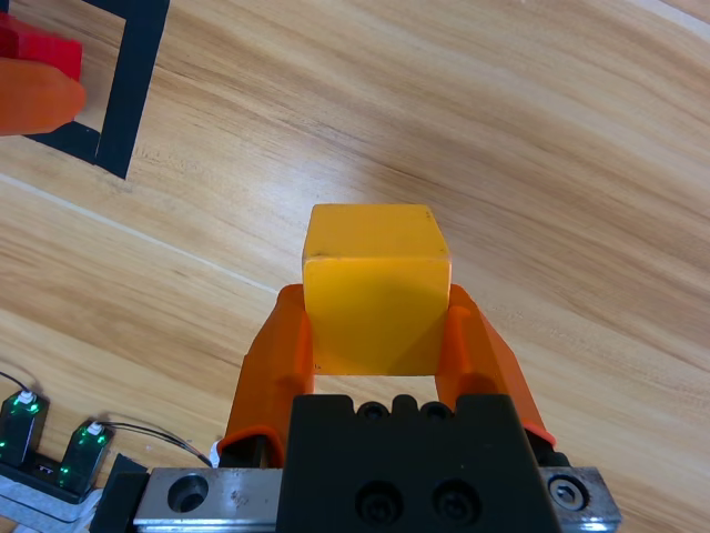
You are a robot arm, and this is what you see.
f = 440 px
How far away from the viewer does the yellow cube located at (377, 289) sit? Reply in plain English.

About 122 millimetres.

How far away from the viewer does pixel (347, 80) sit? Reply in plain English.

About 229 millimetres.

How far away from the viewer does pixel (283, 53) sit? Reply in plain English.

About 227 millimetres.

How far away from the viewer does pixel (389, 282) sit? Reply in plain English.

About 121 millimetres.

